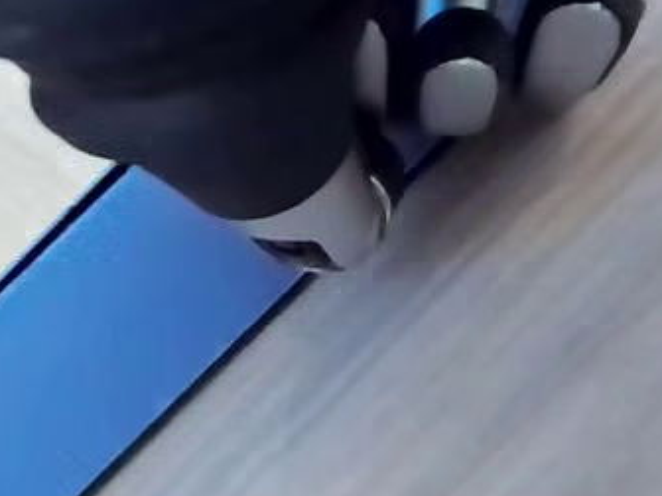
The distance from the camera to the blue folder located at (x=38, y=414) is 14.3 cm.
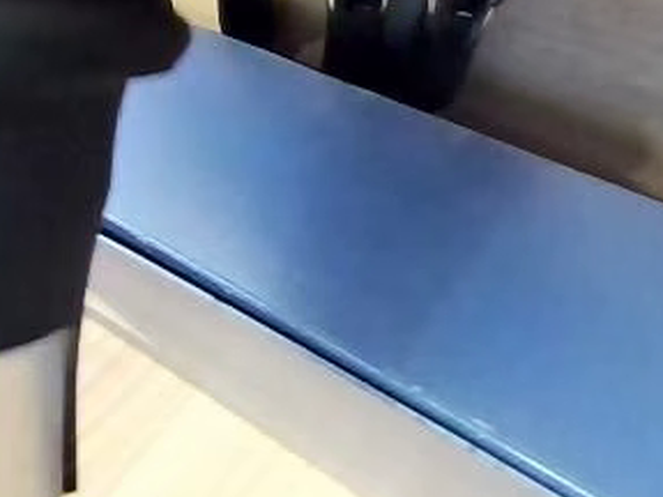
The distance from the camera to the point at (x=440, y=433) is 10.1 cm.
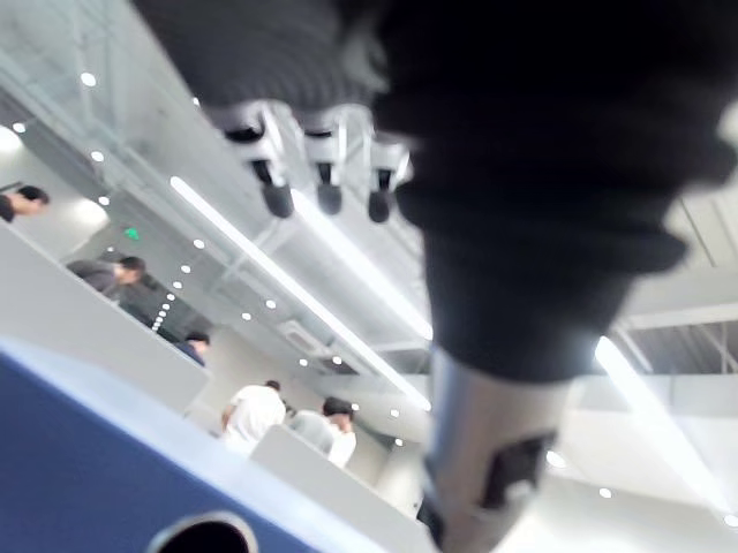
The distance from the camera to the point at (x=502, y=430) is 7.8 cm.
